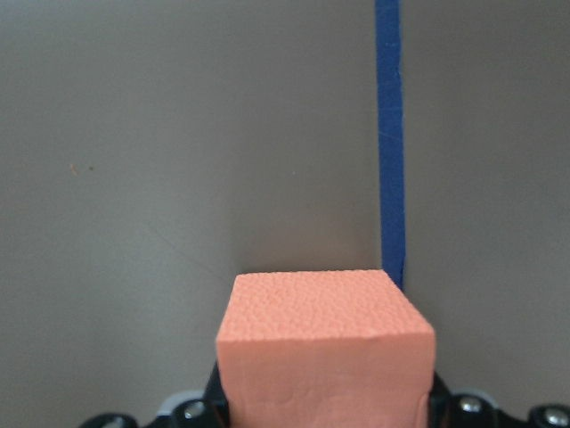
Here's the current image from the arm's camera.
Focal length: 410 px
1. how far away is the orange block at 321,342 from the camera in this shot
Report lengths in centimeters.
11.3 centimeters
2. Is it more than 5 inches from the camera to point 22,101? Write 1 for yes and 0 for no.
1
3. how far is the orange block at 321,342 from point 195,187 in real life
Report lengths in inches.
3.5 inches
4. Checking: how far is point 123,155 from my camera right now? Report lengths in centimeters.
17.0 centimeters
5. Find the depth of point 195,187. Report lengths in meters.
0.172 meters
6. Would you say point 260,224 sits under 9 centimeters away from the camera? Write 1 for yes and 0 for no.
0
